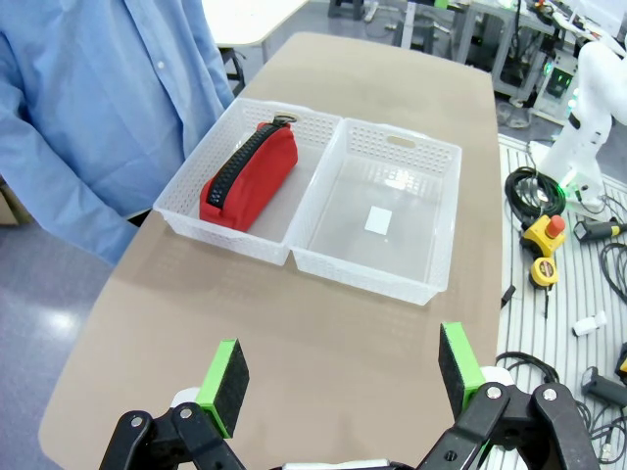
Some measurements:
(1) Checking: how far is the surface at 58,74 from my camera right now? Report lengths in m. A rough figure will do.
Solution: Roughly 0.36m
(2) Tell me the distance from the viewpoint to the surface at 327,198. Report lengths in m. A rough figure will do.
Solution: Roughly 0.59m
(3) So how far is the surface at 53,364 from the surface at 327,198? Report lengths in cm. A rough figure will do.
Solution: Roughly 156cm
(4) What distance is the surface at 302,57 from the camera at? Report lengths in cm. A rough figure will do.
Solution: Roughly 87cm
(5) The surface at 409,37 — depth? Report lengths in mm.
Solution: Roughly 1463mm
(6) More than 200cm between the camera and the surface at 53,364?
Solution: Nope
